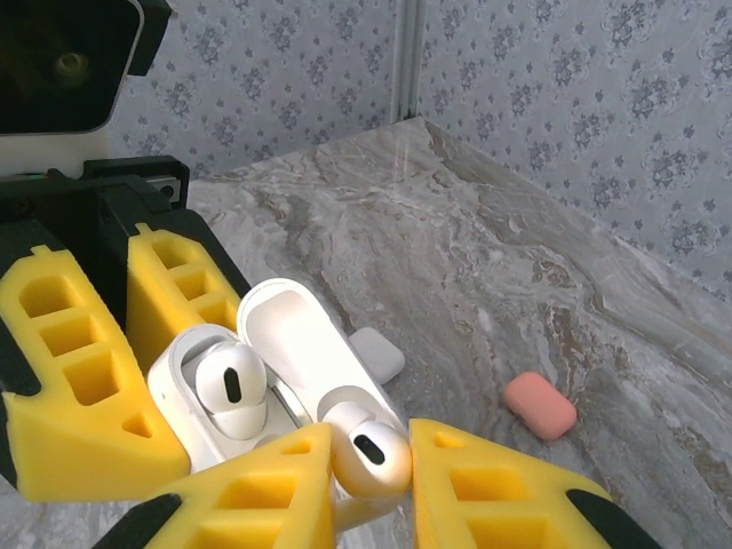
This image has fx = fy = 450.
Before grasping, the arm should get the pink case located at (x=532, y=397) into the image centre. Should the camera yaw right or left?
right
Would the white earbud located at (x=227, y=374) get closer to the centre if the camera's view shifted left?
yes
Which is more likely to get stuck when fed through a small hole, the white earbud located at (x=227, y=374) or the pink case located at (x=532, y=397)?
the pink case
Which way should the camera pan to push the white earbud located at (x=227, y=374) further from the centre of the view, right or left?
right
